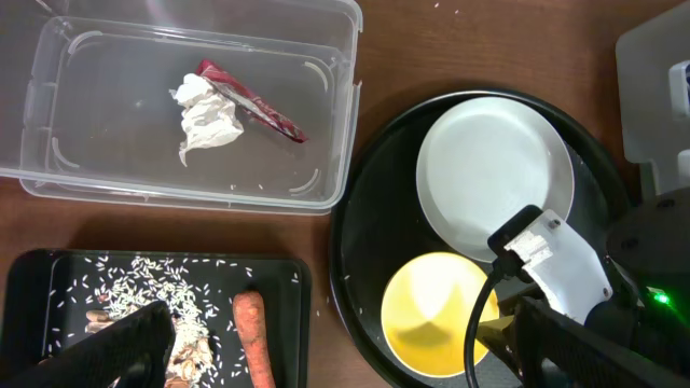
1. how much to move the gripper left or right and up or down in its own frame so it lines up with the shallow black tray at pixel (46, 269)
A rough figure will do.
29 centimeters to the left and 14 centimeters down.
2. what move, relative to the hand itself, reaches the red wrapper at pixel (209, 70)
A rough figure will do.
14 centimeters to the left, 3 centimeters up and 30 centimeters forward.
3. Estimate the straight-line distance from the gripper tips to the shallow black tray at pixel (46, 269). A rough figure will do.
38 centimeters.
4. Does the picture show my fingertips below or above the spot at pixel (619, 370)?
Above.
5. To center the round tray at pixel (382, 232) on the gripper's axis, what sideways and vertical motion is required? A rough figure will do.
4 centimeters to the right and 14 centimeters down.
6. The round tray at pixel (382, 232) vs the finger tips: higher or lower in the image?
Higher.
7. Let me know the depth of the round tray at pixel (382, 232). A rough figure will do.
39 centimeters.
